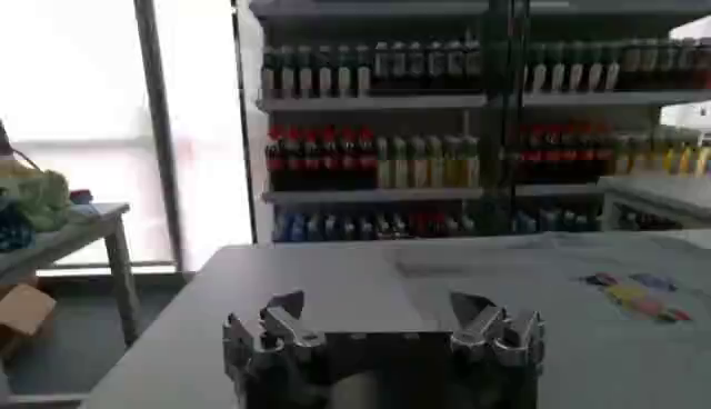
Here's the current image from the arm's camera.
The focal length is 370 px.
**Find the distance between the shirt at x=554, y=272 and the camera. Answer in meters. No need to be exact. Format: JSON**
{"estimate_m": 0.59}

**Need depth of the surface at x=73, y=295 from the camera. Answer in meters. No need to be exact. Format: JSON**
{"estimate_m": 2.11}

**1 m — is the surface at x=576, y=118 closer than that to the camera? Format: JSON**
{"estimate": false}

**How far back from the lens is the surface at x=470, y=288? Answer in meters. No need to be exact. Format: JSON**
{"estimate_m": 0.55}

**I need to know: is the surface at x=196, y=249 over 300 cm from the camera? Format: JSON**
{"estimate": false}

